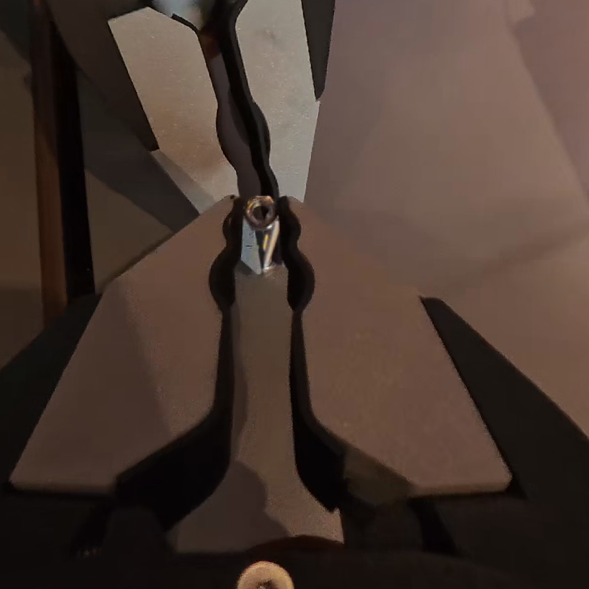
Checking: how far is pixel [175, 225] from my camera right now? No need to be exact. 0.21 metres
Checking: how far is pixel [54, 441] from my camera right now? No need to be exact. 0.07 metres
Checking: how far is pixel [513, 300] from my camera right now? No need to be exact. 0.22 metres
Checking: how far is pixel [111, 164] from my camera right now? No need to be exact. 0.22 metres
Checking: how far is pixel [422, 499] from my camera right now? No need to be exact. 0.07 metres
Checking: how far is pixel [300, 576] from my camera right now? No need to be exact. 0.05 metres
